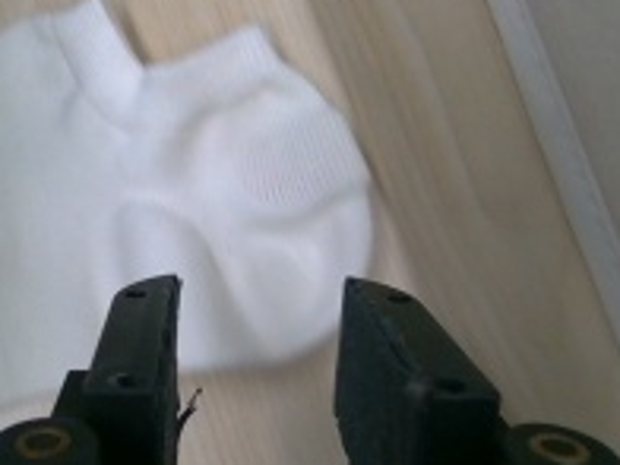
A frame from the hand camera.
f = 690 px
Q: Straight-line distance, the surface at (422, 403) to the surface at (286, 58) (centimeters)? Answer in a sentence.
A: The direct distance between the surface at (422, 403) and the surface at (286, 58) works out to 11.3 cm.
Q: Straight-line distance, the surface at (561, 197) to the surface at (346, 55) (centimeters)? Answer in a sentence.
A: The direct distance between the surface at (561, 197) and the surface at (346, 55) works out to 5.8 cm.
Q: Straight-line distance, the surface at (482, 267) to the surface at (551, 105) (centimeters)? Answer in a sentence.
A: The direct distance between the surface at (482, 267) and the surface at (551, 105) works out to 3.8 cm.
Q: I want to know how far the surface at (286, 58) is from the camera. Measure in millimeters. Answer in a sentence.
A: The depth of the surface at (286, 58) is 166 mm.
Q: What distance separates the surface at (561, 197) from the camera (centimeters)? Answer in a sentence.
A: Along the camera's viewing axis, the surface at (561, 197) is 16.7 cm out.
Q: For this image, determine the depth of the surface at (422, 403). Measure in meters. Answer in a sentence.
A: The surface at (422, 403) appears at a camera distance of 0.071 m.
